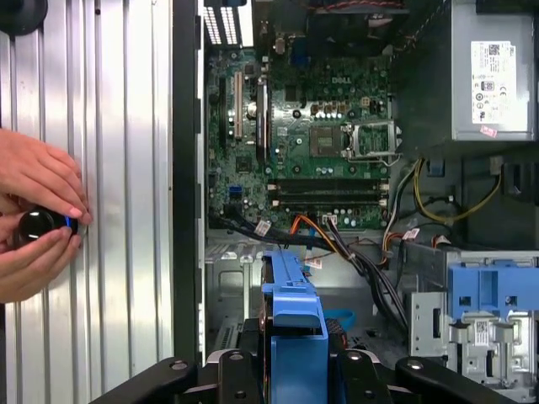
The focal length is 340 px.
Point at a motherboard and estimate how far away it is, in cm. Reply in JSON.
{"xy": [301, 136], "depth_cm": 45.2}
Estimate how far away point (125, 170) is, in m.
0.470
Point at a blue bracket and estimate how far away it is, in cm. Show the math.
Pixel: (498, 288)
Edge pixels: (493, 263), (493, 313)
Apparent size = 313 - 263 = 50 px
Physical size ≈ 4.6 cm
Distance from the camera = focal length · physical size / apparent size = 340 · 4.6 / 50 = 31.3 cm
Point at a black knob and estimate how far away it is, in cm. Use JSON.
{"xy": [40, 220], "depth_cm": 41.6}
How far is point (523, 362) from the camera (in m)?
0.314
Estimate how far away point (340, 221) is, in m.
0.449
